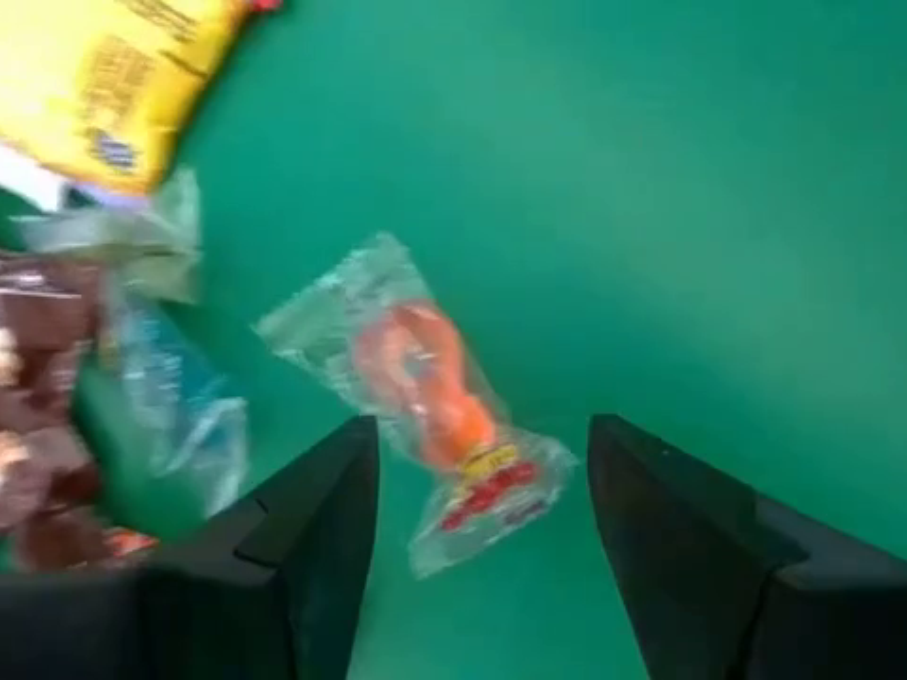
Query: Up or down relative to the camera picture to get the arm pointing at the yellow packet at <76, 76>?
Result: up
Query: Does the yellow packet at <76, 76> appear on the right-hand side relative to the gripper? Reply YES or NO.
Result: NO
Query: how far do the fingers have to go forward to get to the yellow packet at <76, 76>
A rough figure will do.
Result: 8 centimeters
